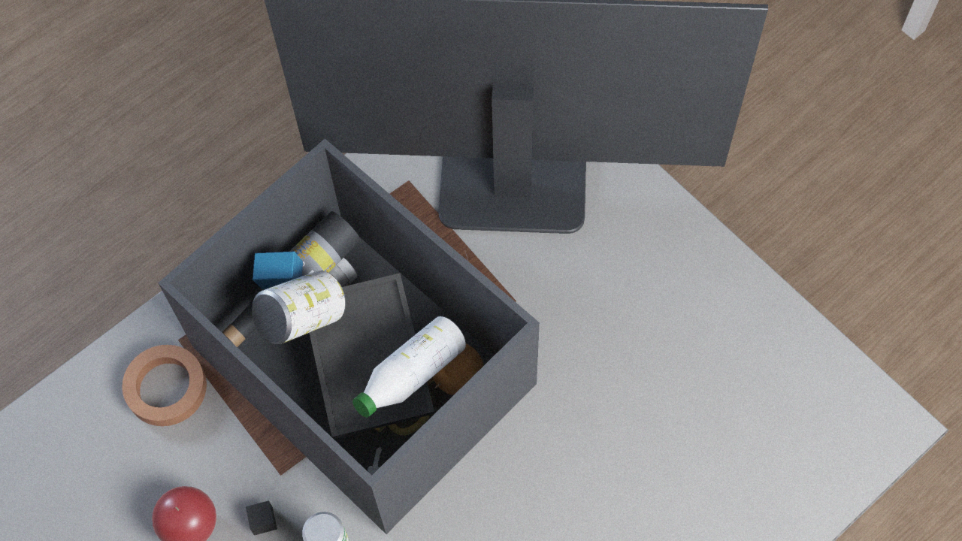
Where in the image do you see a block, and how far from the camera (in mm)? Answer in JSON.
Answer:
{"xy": [276, 268], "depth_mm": 1888}

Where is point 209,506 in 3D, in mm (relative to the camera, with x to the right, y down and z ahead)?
(-362, 315, 1844)

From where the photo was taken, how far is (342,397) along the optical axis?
1.879 m

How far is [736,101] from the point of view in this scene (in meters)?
1.869

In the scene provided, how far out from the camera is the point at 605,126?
1.944 meters

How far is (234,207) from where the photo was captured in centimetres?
279.0

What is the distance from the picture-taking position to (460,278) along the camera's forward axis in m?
1.849

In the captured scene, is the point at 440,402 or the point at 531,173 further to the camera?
the point at 531,173

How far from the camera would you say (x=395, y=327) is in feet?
6.279

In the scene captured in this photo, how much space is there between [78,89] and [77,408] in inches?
45.14

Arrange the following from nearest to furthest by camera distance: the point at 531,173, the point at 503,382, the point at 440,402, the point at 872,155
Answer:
the point at 503,382, the point at 440,402, the point at 531,173, the point at 872,155

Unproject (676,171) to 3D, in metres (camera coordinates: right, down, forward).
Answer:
(0.395, -0.200, 2.805)

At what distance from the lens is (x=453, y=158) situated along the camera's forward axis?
212.0cm

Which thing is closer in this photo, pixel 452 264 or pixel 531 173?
pixel 452 264

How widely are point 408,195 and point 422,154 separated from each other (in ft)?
0.294

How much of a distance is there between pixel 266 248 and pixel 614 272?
0.509m

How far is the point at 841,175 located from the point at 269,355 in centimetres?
134.3

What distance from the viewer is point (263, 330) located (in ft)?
6.015
